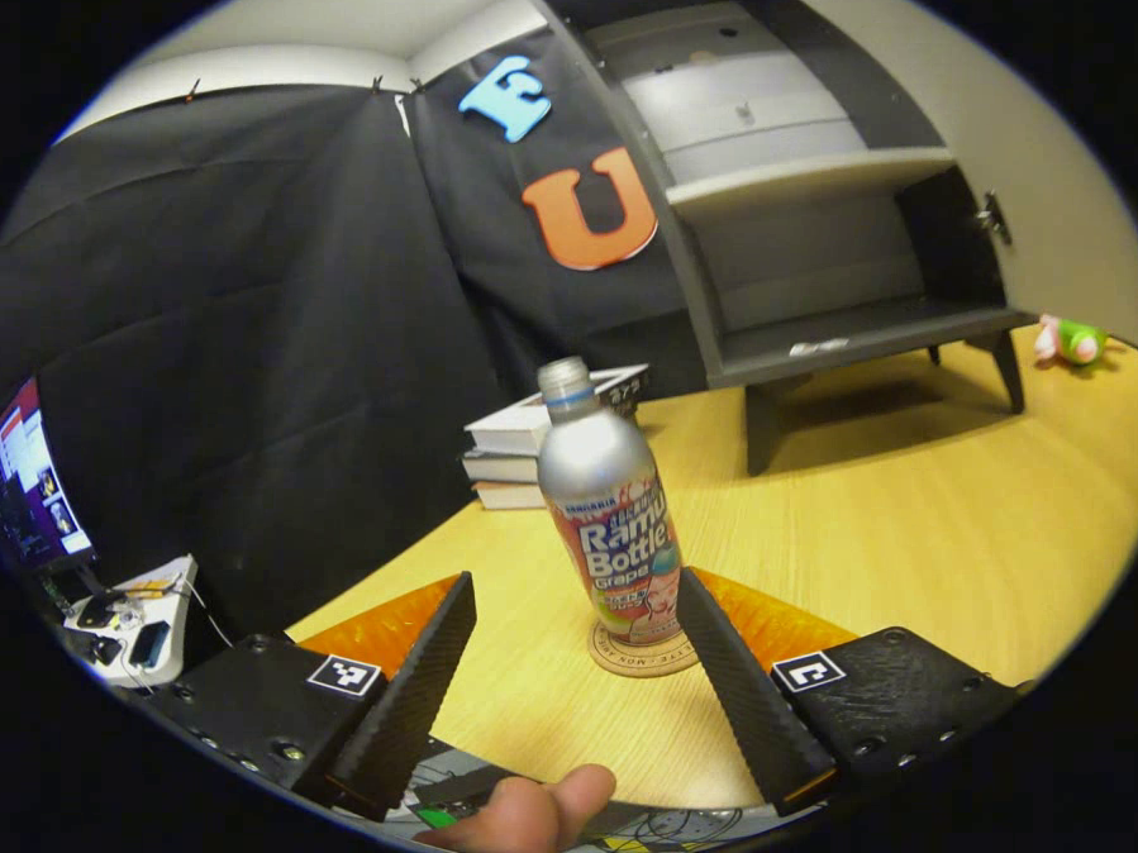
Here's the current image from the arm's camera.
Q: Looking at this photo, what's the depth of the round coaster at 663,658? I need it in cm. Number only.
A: 20.7
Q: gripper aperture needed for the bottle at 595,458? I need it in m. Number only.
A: 0.058
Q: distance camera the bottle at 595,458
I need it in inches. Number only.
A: 7.4
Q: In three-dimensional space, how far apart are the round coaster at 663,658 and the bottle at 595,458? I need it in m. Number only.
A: 0.165
